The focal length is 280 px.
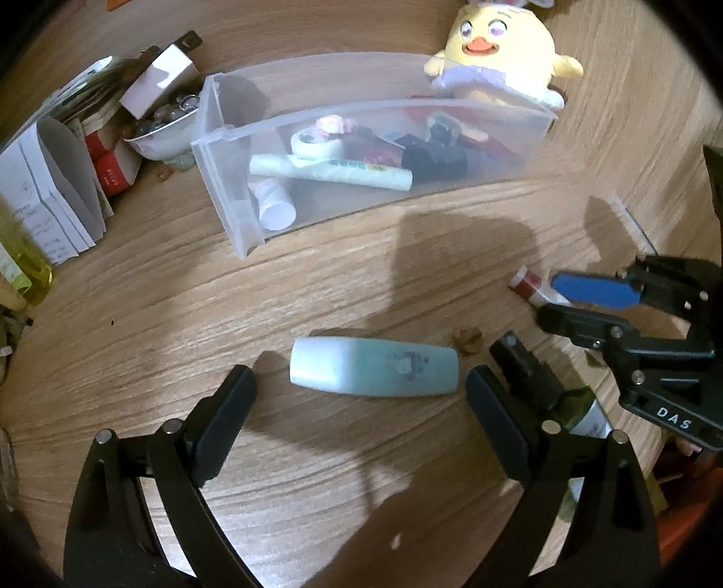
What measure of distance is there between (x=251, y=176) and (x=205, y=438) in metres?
0.110

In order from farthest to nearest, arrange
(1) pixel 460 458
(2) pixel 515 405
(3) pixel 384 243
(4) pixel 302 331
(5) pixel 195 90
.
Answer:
1. (5) pixel 195 90
2. (3) pixel 384 243
3. (4) pixel 302 331
4. (1) pixel 460 458
5. (2) pixel 515 405

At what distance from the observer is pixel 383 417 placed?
111mm

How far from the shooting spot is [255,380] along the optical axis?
11.1cm

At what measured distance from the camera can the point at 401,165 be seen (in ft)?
0.504

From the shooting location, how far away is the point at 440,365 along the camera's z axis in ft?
0.364

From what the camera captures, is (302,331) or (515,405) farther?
(302,331)

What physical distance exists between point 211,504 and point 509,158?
292 mm

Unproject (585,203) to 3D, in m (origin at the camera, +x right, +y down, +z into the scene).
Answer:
(0.236, -0.094, 0.210)

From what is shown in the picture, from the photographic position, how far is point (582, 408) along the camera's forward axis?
2.88 inches

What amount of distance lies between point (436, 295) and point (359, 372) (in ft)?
0.202

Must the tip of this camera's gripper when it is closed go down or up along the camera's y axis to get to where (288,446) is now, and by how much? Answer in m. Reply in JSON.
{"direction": "down", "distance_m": 0.030}

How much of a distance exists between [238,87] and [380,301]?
0.225m

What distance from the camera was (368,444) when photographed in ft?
0.342

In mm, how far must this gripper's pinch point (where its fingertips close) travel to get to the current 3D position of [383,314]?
28

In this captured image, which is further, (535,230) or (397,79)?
(397,79)

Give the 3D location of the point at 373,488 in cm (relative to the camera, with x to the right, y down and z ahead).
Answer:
(0.5, 8.0, 9.4)

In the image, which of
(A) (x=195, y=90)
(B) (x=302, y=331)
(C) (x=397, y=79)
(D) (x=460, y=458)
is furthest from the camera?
(C) (x=397, y=79)

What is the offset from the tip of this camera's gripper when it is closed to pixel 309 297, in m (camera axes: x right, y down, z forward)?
(-0.026, -0.032, 0.010)

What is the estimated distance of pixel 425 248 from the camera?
0.161 m

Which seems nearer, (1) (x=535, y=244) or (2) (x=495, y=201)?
(1) (x=535, y=244)

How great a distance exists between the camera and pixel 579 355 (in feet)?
0.411

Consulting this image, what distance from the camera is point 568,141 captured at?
0.865 ft

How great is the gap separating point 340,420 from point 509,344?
0.079 metres

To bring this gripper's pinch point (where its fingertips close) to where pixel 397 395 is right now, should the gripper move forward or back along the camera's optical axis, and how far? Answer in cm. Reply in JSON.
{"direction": "back", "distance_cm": 2.2}

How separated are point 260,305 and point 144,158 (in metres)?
0.270

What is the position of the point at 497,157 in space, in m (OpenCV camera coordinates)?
(0.105, -0.105, 0.177)
